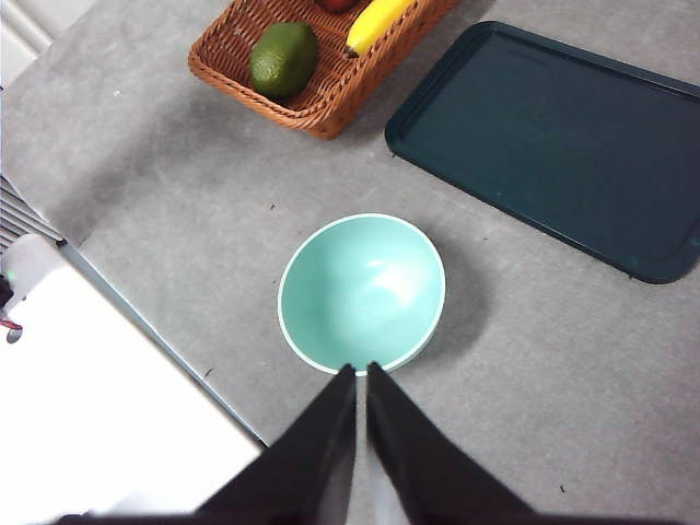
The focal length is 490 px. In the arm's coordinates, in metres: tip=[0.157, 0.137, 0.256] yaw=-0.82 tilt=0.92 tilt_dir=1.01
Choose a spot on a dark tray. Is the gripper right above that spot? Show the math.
Dark tray: at (574, 139)
Going straight down, the gripper lands at: (473, 475)
Offset right in the picture ≈ 0.107 m
Offset up in the picture ≈ 0.245 m
Picture right, in the arm's axes = (cos(yaw), sin(yaw)) = (cos(-0.82), sin(-0.82)) = (0.682, -0.731)
Picture up, in the arm's axes = (-sin(yaw), cos(yaw)) = (0.731, 0.682)
Move = offset right * picture right + offset up * picture up = 0.107 * (0.682, -0.731) + 0.245 * (0.731, 0.682) = (0.252, 0.089) m
New position = tip + move = (0.157, 0.137) + (0.252, 0.089) = (0.409, 0.226) m
Length of the move = sqrt(0.252^2 + 0.089^2) = 0.267 m
Lined up (within 0.02 m)? 0.267 >= 0.02, so no
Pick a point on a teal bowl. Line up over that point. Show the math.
Teal bowl: at (361, 300)
Going straight down, the gripper lands at: (473, 475)
Offset right in the picture ≈ -0.072 m
Offset up in the picture ≈ 0.128 m
Picture right, in the arm's axes = (cos(yaw), sin(yaw)) = (cos(-0.82), sin(-0.82)) = (0.682, -0.731)
Picture up, in the arm's axes = (-sin(yaw), cos(yaw)) = (0.731, 0.682)
Move = offset right * picture right + offset up * picture up = -0.072 * (0.682, -0.731) + 0.128 * (0.731, 0.682) = (0.044, 0.140) m
New position = tip + move = (0.157, 0.137) + (0.044, 0.140) = (0.201, 0.277) m
Length of the move = sqrt(0.044^2 + 0.140^2) = 0.147 m
Lined up before moving (within 0.02 m)? 0.147 >= 0.02, so no
